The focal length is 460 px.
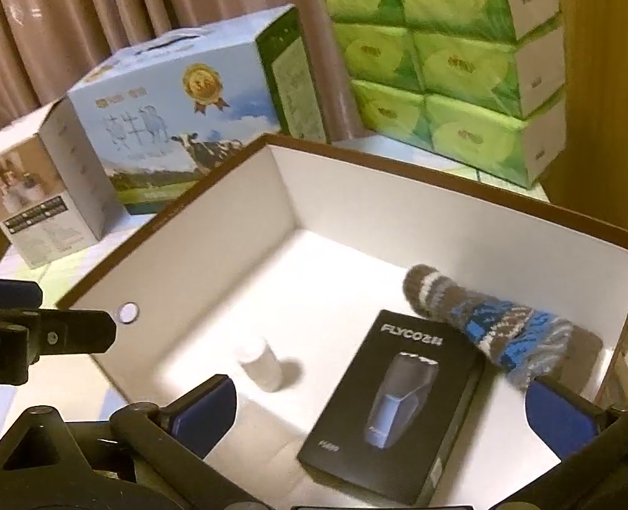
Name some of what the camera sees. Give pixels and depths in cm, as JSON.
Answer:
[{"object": "razor box", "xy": [395, 411], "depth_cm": 27.1}, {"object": "knitted sock", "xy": [501, 330], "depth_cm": 27.2}, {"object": "small white bottle", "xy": [262, 364], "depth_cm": 33.8}]

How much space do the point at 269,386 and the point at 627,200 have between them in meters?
0.668

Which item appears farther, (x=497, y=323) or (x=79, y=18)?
(x=79, y=18)

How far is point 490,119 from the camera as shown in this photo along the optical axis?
0.431 m

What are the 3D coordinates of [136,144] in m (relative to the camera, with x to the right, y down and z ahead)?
(-0.221, -0.135, 0.534)

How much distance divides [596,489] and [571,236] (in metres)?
0.241

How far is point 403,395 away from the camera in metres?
0.277

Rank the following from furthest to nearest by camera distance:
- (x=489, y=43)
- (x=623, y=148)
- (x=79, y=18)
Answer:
1. (x=79, y=18)
2. (x=623, y=148)
3. (x=489, y=43)

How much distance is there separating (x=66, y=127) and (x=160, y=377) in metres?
0.381

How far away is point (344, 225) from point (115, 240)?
0.339 m

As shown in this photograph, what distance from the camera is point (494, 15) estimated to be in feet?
1.120

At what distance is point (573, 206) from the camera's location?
666 mm

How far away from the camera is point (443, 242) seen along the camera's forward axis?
35.3 cm

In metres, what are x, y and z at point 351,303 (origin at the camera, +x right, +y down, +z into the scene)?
(0.033, 0.043, 0.408)

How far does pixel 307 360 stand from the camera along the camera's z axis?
375 millimetres

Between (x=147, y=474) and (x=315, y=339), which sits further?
(x=315, y=339)

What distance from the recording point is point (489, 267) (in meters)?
0.334

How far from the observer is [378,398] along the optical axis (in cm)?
28.1
